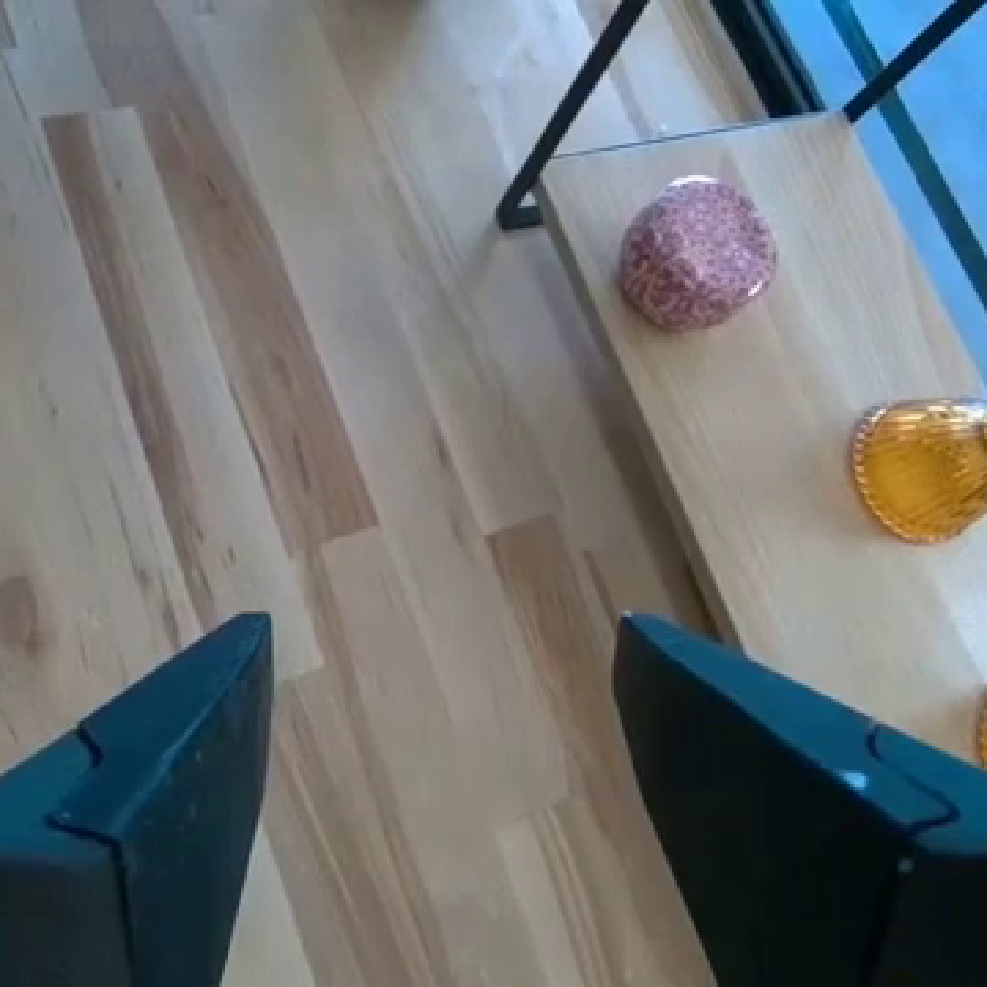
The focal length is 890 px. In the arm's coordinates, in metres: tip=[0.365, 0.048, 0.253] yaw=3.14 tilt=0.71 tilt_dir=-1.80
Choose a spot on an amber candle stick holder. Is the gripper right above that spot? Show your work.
Amber candle stick holder: pixel (947, 451)
Going straight down, the gripper lands at: (276, 750)
Gap right in the image: about 0.284 m
Gap up in the image: about 0.125 m
Image right, in the arm's axes = (cos(yaw), sin(yaw)) = (cos(3.14), sin(3.14)) = (-1.000, 0.002)
Image up, in the arm's axes = (-sin(yaw), cos(yaw)) = (-0.002, -1.000)
Move = gap right * image right + gap up * image up = 0.284 * (-1.000, 0.002) + 0.125 * (-0.002, -1.000) = (-0.284, -0.124) m
Goal = tip + move = (0.365, 0.048) + (-0.284, -0.124) = (0.081, -0.076) m
Length of the move = sqrt((-0.284)^2 + (-0.124)^2) = 0.310 m
Lined up (within 0.02 m)? 0.310 >= 0.02, so no
